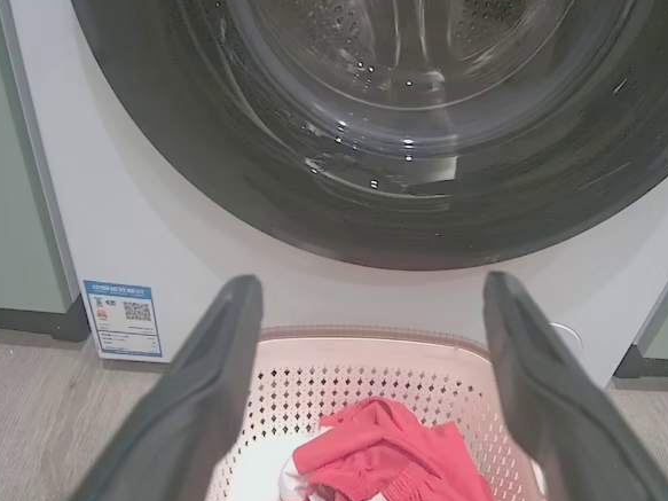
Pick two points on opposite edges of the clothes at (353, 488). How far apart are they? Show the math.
Physical size ≈ 18.5 cm
Opposite edges: (278, 492), (487, 482)
Size in the image = √((487 - 278)² + (492 - 482)²) = 209 px
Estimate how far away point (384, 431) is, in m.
0.492
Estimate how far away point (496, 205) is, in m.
0.478
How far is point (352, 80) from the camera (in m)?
0.477
